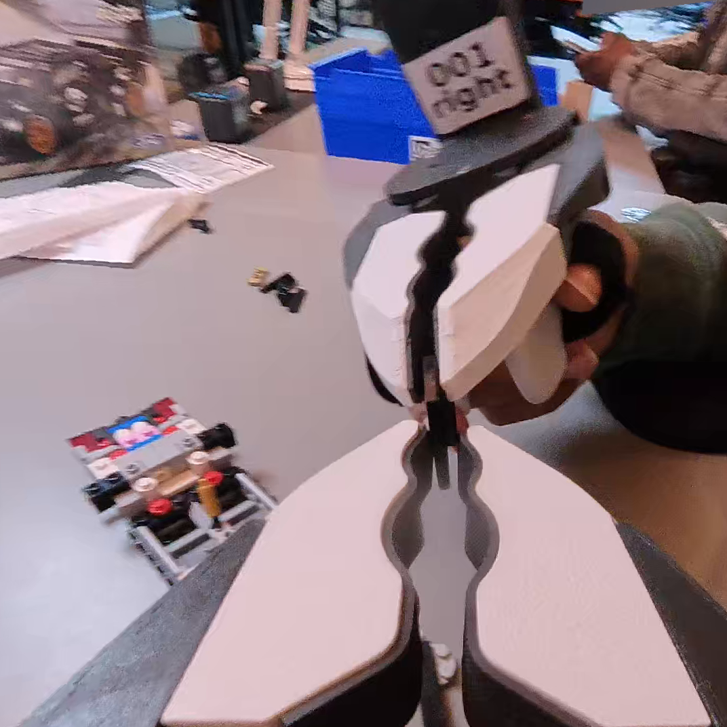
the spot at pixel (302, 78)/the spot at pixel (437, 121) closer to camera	the spot at pixel (437, 121)
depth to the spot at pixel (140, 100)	64.6 centimeters
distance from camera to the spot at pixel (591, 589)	7.2 centimeters
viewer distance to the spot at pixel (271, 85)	99.7 centimeters
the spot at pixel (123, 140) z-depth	65.5 centimeters
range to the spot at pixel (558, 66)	144.4 centimeters
